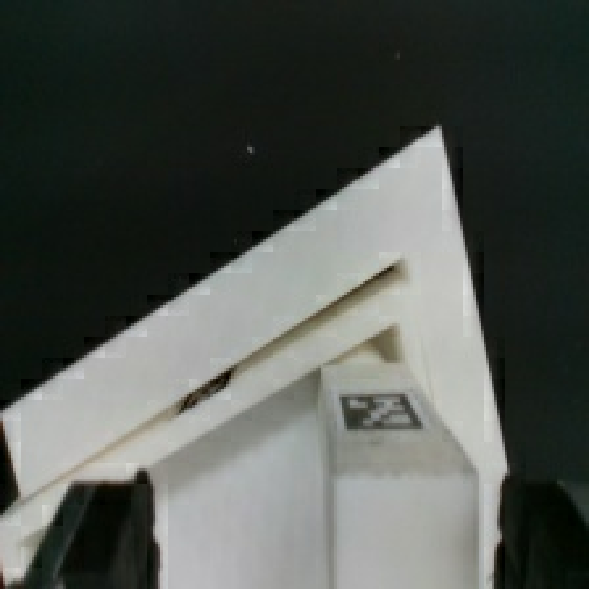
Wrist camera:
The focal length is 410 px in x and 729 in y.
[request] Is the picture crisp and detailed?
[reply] No, it is rather soft and low in resolution, with blocky marks along some edges.
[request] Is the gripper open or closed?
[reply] The gripper is open, with its two dark fingers far apart at the lower left and right edges.
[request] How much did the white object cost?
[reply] The photo can't tell that.
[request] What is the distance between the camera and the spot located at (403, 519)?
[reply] 89 millimeters
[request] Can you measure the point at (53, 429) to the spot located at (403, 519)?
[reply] 128 millimeters
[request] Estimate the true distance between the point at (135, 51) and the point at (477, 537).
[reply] 158 millimeters
